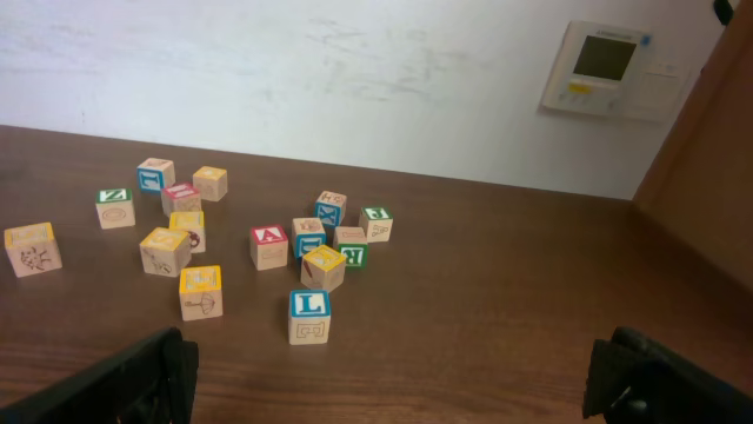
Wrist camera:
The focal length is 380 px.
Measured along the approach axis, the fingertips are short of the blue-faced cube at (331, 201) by 13 in.
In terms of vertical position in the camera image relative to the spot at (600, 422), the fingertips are further up.
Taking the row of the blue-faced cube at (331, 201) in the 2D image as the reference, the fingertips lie below it.
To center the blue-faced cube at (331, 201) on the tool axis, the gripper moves 2 in left and 4 in down.
